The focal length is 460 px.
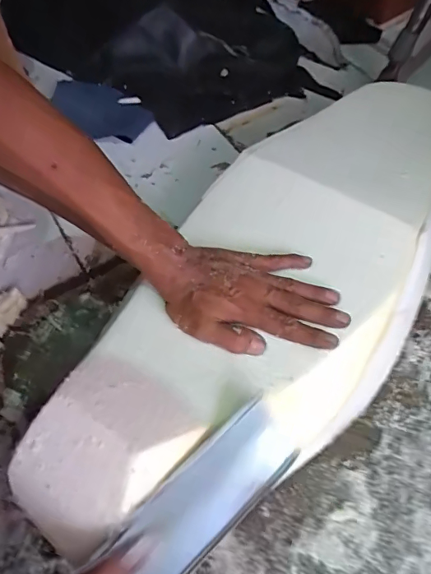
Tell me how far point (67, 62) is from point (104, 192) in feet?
1.787

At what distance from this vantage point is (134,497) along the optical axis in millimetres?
330

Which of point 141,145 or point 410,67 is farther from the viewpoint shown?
point 410,67

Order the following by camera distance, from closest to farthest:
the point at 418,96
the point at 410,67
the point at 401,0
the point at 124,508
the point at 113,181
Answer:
the point at 124,508
the point at 113,181
the point at 418,96
the point at 401,0
the point at 410,67

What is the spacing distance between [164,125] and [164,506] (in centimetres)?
58.2

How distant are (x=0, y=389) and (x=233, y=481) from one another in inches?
12.64

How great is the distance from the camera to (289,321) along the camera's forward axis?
0.437 m

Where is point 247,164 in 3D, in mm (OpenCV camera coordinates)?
(40, -151, 565)

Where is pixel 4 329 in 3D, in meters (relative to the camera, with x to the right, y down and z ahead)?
(-0.264, 0.053, 0.574)

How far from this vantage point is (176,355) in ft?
1.340

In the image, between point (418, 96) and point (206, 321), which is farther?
point (418, 96)

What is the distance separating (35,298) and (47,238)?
9.2 centimetres

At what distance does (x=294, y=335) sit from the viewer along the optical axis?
434 millimetres

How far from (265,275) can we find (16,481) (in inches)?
11.22

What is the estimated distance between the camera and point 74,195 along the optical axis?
36.3 cm

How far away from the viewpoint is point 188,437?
0.350 m

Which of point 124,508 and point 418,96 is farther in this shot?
point 418,96

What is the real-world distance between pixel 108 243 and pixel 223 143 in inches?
14.90

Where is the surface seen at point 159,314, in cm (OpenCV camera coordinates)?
(-5.5, 2.7, 45.0)

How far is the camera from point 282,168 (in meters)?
0.561

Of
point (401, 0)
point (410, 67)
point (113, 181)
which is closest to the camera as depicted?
point (113, 181)

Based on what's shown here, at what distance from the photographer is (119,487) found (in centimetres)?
33.0

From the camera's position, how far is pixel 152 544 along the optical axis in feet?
1.088
